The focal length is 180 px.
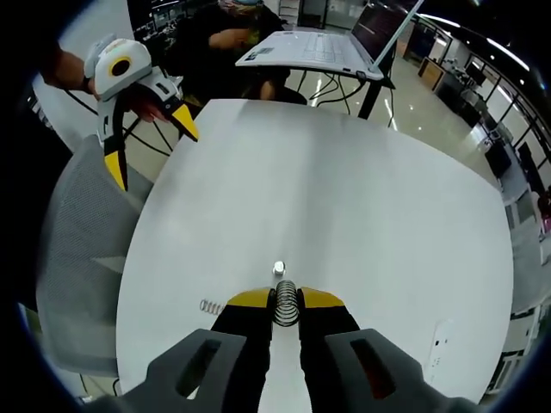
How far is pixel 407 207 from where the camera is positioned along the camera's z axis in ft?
0.93

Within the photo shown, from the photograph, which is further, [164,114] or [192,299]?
[192,299]

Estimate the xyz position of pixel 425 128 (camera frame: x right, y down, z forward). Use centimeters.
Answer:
(182.3, -104.2, 161.6)

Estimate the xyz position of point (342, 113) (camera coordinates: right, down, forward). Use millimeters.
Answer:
(146, -239, 386)

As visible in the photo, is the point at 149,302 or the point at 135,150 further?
the point at 135,150

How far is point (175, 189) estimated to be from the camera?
280 mm

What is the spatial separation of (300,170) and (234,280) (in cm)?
20.1

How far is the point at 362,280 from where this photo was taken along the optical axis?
232mm

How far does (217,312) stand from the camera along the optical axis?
20.6cm

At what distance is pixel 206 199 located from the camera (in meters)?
0.27

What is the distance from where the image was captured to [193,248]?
0.24 m

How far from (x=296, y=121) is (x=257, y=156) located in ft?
0.42

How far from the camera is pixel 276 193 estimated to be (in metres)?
0.28

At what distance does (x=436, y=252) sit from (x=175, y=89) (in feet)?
1.61

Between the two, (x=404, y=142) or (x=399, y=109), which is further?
(x=399, y=109)

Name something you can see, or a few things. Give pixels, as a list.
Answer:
- spring [286, 311]

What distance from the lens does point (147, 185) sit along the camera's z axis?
0.28m

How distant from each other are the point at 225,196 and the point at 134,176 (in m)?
0.19
